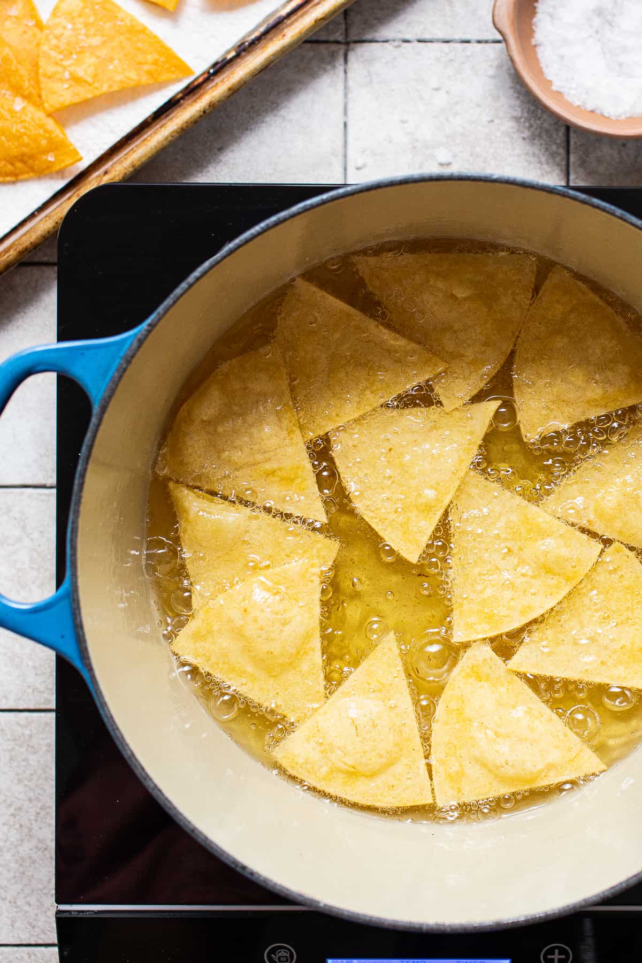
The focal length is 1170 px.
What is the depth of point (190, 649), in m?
0.455
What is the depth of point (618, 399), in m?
0.454
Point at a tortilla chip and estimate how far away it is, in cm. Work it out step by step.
Position in the image: (455, 310)
Endpoints: (354, 258), (512, 345)
Size in pixels = sqrt((512 - 354)**2 + (345 - 258)**2) = 180 px
True size ~ 7.0 cm
Depth = focal length * true size / size in pixels = 1170 * 7.0 / 180 = 45.5 cm
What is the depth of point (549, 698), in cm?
46.0
